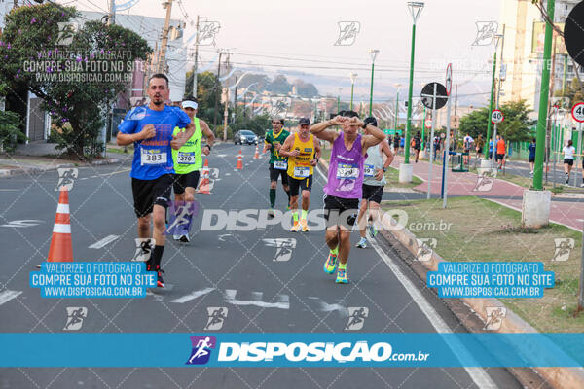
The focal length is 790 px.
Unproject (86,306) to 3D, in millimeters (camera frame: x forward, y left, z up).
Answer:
(6984, 1816, -992)

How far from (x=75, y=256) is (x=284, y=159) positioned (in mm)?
5782

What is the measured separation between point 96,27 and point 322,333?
30494 millimetres

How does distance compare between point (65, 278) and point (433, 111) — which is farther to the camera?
point (433, 111)

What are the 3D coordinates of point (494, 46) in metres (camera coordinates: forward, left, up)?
(41.19, -10.56, 7.72)

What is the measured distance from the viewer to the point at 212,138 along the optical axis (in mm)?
11727

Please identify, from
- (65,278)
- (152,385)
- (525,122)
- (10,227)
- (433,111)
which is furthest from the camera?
(525,122)

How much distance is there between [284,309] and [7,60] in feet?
93.4

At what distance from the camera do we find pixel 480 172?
36.4m

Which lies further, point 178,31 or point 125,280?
point 178,31

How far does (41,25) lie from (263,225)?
22195 millimetres

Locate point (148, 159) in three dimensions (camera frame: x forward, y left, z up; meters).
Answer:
(7.90, 1.43, 0.34)

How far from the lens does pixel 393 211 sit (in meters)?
17.2

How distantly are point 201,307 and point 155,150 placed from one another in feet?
5.63

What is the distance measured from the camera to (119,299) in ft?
24.3

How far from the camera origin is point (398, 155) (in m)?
69.7

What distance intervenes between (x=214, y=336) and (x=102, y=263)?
128 inches

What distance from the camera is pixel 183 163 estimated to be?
38.0 feet

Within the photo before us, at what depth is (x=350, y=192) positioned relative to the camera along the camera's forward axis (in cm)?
891

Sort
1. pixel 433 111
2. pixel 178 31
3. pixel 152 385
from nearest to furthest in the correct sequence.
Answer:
pixel 152 385 → pixel 433 111 → pixel 178 31

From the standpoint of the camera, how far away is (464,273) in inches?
375

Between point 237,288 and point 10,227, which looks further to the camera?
point 10,227

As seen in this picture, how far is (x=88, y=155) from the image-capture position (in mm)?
35188
